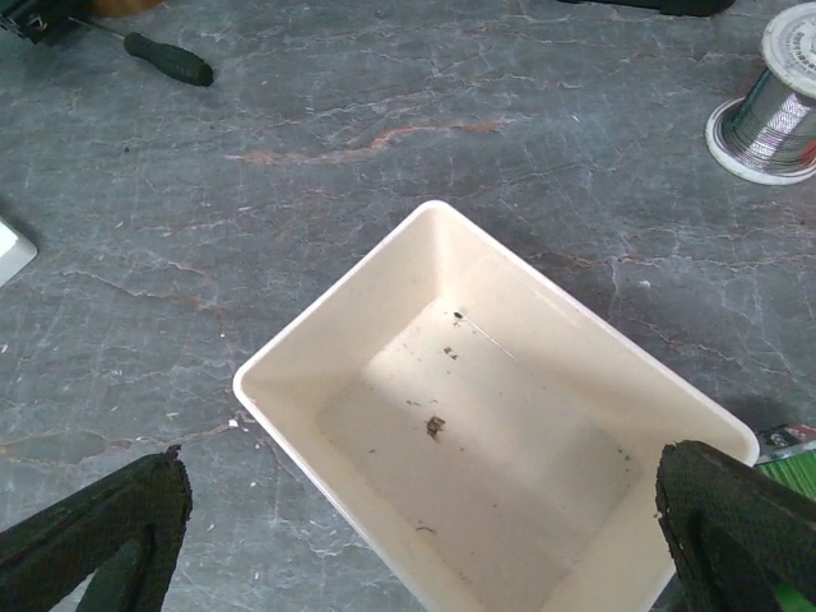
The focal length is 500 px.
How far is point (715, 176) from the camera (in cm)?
27.7
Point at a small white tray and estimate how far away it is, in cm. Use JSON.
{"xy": [523, 510], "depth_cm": 21.4}
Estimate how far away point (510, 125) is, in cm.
30.2
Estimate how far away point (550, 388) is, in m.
0.23
